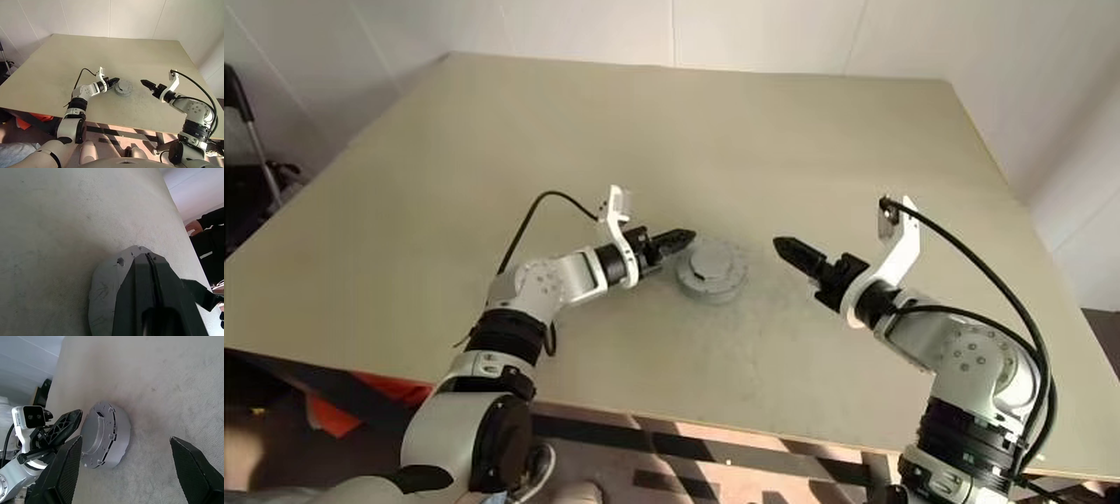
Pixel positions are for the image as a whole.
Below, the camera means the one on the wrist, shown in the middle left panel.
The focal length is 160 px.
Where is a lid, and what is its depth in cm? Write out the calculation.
Pixel: (106, 285)
Edges: (91, 330), (129, 247)
Span in pixels = sqrt((129 - 91)^2 + (330 - 247)^2) = 91 px
True span ≈ 6.3 cm
Distance from the camera = focal length * true span / span in pixels = 160 * 6.3 / 91 = 11.1 cm
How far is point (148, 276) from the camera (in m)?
0.071
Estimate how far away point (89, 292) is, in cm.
11.2
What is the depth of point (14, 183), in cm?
10.6
